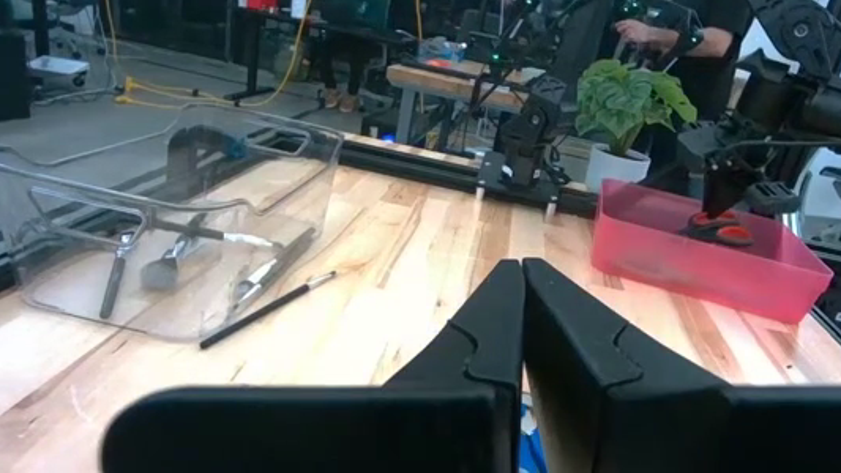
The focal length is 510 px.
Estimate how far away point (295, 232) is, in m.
0.503
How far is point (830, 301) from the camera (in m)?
0.799
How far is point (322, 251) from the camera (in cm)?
54.2
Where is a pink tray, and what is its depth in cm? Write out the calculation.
Location: (766, 278)
Edge pixels: (597, 221), (827, 284)
Span in pixels = √((827 − 597)² + (284 − 221)²) = 238 px
Actual span ≈ 25.8 cm
Depth = focal length × actual span / span in pixels = 510 × 25.8 / 238 = 55.3 cm
